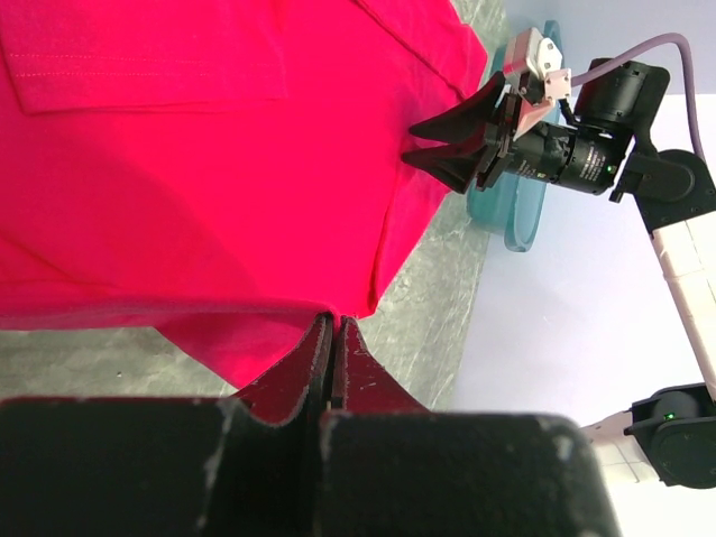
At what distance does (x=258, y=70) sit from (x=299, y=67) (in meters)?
0.047

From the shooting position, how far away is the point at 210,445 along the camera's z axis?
3.4cm

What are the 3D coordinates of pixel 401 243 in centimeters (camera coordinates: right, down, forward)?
(5.0, -2.9, 51.5)

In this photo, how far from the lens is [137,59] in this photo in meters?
0.223

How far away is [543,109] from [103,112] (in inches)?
12.94

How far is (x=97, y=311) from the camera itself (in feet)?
0.692

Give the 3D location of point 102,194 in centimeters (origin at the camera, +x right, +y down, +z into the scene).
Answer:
(-13.0, -3.8, 22.2)

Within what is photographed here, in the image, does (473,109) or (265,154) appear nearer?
(265,154)

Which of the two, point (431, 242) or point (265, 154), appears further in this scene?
point (431, 242)

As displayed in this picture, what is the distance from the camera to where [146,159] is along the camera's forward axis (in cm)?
23.8

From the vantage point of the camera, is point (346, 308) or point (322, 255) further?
point (346, 308)

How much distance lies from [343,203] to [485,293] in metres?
0.572

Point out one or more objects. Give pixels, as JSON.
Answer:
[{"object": "hem", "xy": [324, 301]}]

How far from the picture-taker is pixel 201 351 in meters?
0.255

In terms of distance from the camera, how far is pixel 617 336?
779 mm

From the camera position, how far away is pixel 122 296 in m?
0.229

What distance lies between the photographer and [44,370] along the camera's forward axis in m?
0.215

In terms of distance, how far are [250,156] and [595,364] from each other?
74.2 cm
